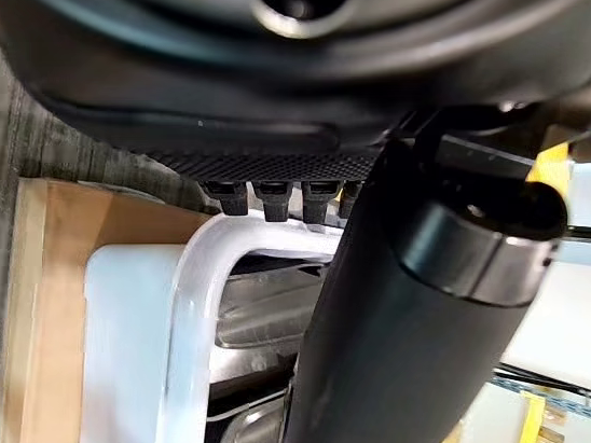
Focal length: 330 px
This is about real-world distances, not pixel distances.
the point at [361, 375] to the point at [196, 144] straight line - 0.07 m
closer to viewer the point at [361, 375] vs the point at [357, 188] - the point at [361, 375]
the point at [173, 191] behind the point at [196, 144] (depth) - 0.65 m
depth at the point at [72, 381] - 0.46 m
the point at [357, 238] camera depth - 0.08 m
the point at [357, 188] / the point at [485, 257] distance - 0.08 m
